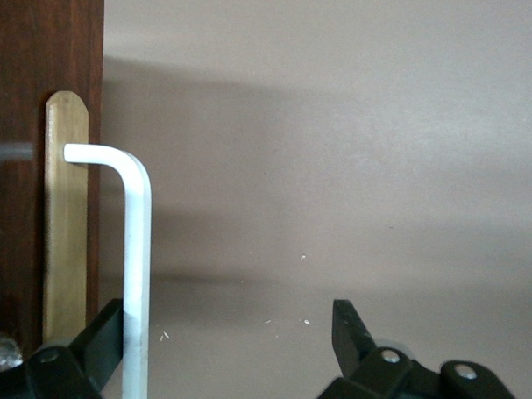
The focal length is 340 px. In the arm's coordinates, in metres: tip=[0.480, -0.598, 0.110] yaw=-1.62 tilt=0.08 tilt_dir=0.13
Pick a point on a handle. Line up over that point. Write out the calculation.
Handle: at (135, 268)
Where the gripper would land: (244, 265)
Gap right in the picture ~ -0.035 m
Gap up in the picture ~ 0.034 m
Picture right, in the arm's axes = (cos(yaw), sin(yaw)) = (cos(-1.62), sin(-1.62)) = (-0.049, -0.999)
Picture up, in the arm's axes = (-sin(yaw), cos(yaw)) = (0.999, -0.049)
Move = gap right * picture right + gap up * picture up = -0.035 * (-0.049, -0.999) + 0.034 * (0.999, -0.049) = (0.036, 0.033) m
Goal = tip + move = (0.480, -0.598) + (0.036, 0.033) = (0.516, -0.565) m
Length of the move = sqrt(0.036**2 + 0.033**2) = 0.049 m
Already lined up (within 0.02 m)? 0.049 >= 0.02, so no
